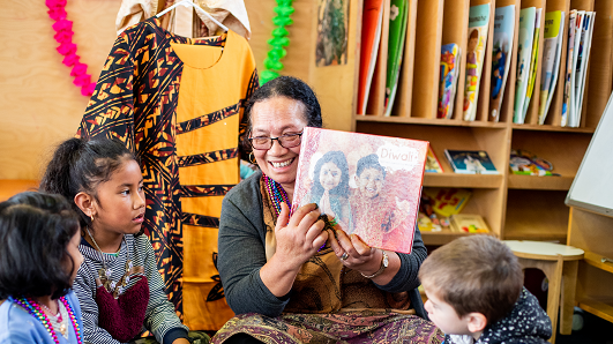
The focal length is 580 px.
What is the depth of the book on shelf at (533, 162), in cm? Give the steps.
Edge pixels: (510, 170), (558, 174)
Actual size ≈ 24.7 cm
Size in the image = √((558 − 510)² + (174 − 170)²) = 48 px
Depth = focal length × actual size ÷ size in the image = 580 × 24.7 ÷ 48 = 298.5 cm
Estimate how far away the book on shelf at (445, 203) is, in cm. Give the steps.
Edge pixels: (421, 195), (470, 196)
Actual size ≈ 25.3 cm
Size in the image = √((470 − 421)² + (196 − 195)²) = 49 px
Depth = focal length × actual size ÷ size in the image = 580 × 25.3 ÷ 49 = 299.5 cm
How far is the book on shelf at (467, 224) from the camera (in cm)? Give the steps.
Edge pixels: (451, 223), (486, 223)
Actual size ≈ 17.2 cm
Size in the image = 486 − 451 = 35 px
Depth = focal length × actual size ÷ size in the image = 580 × 17.2 ÷ 35 = 285.0 cm
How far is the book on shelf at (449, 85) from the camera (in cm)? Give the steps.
Edge pixels: (451, 43), (446, 118)
Actual size ≈ 34.0 cm
Size in the image = √((451 − 446)² + (118 − 43)²) = 75 px
Depth = focal length × actual size ÷ size in the image = 580 × 34.0 ÷ 75 = 262.9 cm
